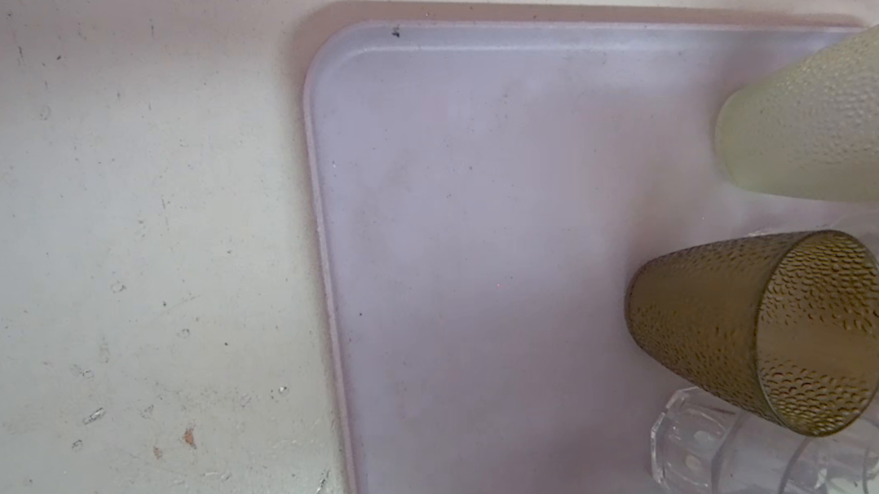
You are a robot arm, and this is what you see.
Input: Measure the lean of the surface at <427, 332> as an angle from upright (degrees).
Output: 89
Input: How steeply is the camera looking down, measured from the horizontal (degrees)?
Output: 73
